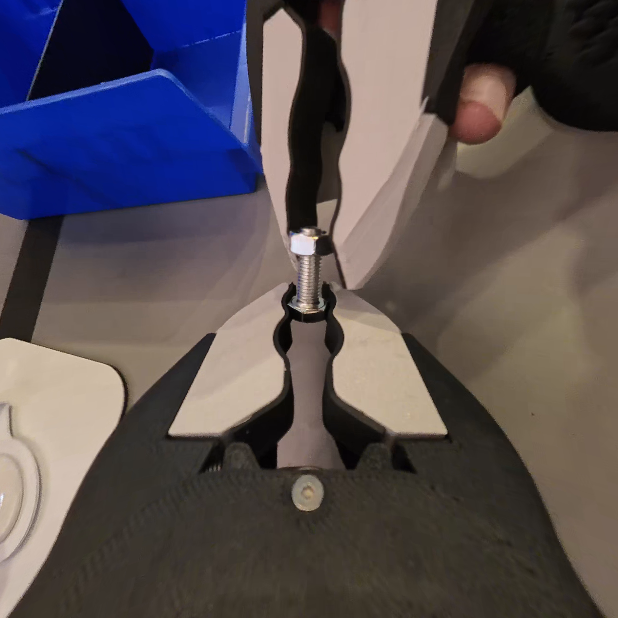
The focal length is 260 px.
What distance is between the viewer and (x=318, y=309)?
0.109m

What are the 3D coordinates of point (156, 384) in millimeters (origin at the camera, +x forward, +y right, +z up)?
(75, -43, -21)

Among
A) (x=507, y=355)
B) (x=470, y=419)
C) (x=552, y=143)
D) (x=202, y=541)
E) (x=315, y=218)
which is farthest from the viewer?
(x=552, y=143)

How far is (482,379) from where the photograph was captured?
0.152 metres

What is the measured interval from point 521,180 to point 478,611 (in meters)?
0.218

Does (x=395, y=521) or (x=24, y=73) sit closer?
(x=395, y=521)

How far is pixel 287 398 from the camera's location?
0.240 feet

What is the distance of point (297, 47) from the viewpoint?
88mm

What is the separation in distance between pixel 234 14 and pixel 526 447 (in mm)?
414

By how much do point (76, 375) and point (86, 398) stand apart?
2.3 cm

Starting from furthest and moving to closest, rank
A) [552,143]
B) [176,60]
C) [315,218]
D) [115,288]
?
[176,60], [115,288], [552,143], [315,218]

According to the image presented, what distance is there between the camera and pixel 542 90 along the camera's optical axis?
0.176m

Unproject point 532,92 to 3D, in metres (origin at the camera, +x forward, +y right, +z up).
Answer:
(0.182, 0.155, 0.150)

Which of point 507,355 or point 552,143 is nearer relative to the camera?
point 507,355

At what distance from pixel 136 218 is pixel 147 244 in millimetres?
32

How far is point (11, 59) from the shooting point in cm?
27.3

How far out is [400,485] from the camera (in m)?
0.050

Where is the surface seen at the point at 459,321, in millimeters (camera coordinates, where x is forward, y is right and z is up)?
(161, 92, -8)

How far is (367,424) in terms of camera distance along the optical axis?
6.5cm

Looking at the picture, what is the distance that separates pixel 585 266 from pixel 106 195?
13.64 inches

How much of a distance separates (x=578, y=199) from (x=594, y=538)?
183mm

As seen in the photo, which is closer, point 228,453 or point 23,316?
point 228,453

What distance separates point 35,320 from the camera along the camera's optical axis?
0.242 metres
